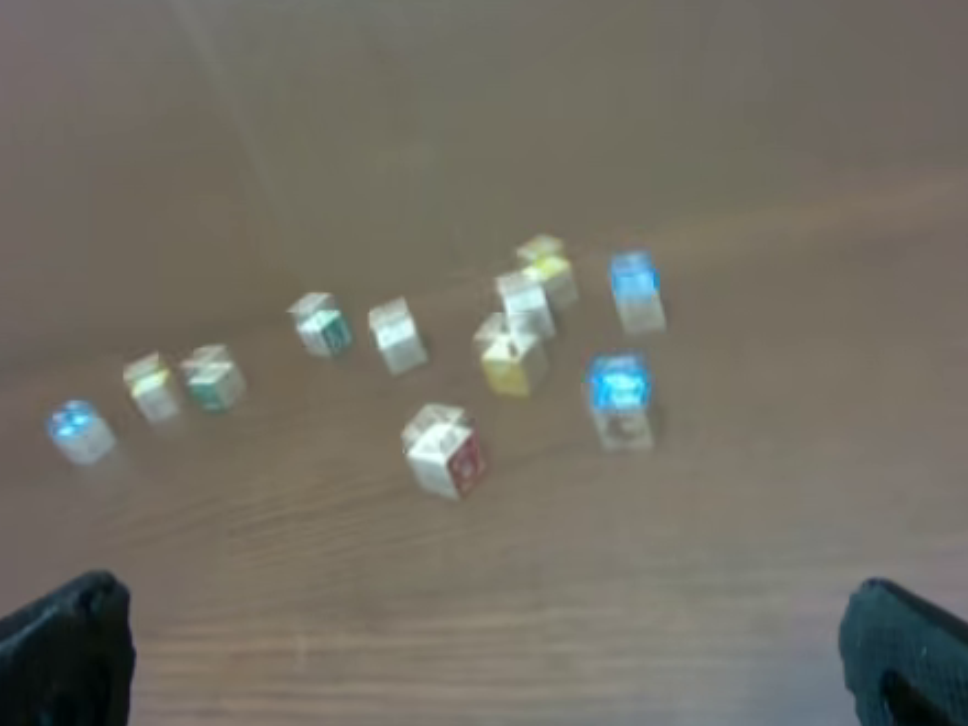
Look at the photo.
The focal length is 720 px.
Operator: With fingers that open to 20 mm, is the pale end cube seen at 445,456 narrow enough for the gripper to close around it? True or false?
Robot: false
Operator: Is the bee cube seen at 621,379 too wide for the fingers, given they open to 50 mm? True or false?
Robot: false
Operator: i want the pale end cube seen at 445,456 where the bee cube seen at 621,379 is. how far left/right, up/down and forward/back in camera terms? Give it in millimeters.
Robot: 97 mm to the right, 42 mm up, 4 mm forward
